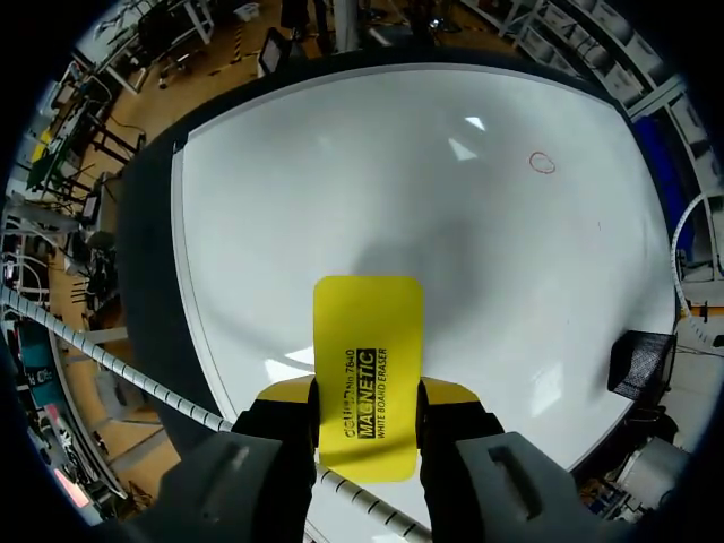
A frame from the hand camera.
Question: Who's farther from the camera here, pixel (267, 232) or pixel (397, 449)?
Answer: pixel (267, 232)

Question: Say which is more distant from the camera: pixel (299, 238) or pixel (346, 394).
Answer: pixel (299, 238)

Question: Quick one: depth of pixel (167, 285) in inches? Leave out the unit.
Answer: 6.6

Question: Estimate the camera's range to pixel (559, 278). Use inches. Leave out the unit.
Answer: 6.9

